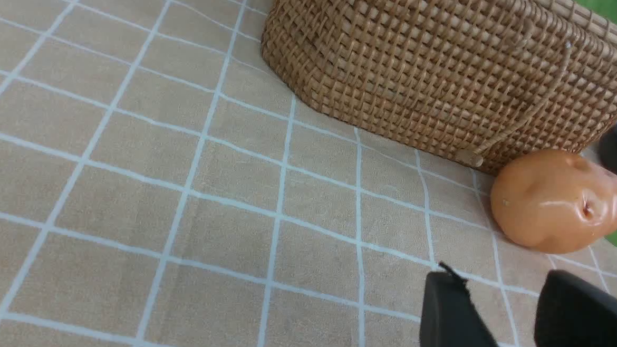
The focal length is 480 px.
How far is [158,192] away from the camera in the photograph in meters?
0.22

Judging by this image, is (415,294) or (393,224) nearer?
(415,294)

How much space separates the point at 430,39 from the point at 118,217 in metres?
0.19

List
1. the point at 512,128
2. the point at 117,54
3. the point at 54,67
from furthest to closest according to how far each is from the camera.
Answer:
the point at 512,128 → the point at 117,54 → the point at 54,67

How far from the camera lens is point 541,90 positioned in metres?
0.30

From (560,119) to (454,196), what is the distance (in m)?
0.09

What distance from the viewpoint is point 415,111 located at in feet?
1.02

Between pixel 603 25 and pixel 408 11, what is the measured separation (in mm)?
118

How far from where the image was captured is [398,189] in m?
0.30

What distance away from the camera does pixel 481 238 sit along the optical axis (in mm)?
299

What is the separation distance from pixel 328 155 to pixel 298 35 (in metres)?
0.08

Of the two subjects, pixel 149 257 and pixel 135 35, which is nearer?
pixel 149 257

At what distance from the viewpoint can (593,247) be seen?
348 millimetres

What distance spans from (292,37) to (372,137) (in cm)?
8.3

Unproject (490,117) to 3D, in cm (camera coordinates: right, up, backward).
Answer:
(11.9, 3.7, -31.2)

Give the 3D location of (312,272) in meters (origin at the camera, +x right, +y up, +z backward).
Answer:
(0.002, -0.047, -0.227)

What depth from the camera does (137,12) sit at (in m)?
0.30

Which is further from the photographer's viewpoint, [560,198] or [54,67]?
[560,198]

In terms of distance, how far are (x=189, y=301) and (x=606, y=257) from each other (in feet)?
1.01

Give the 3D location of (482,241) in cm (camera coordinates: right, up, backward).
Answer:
(11.0, -4.3, -29.9)

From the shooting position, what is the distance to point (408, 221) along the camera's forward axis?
280 millimetres

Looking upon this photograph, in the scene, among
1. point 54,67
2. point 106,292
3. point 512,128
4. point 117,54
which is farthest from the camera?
point 512,128

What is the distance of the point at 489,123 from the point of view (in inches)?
12.41
